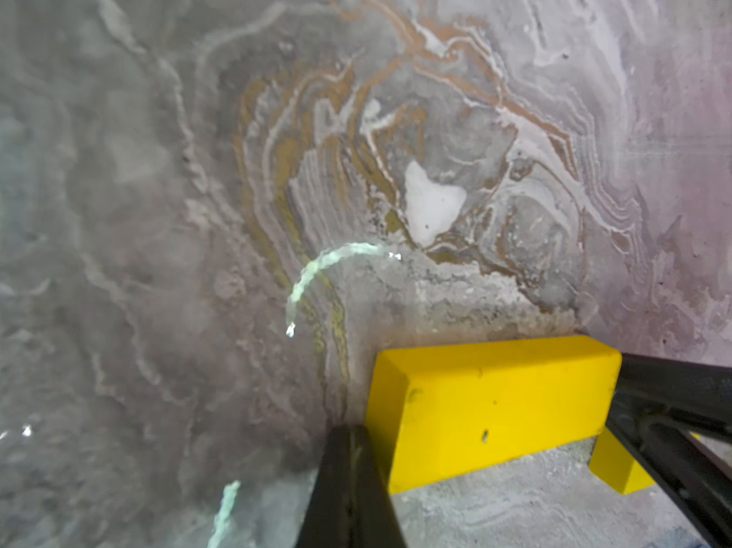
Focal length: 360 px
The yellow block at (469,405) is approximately 0.033 meters in width.
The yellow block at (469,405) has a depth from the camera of 0.093 meters.
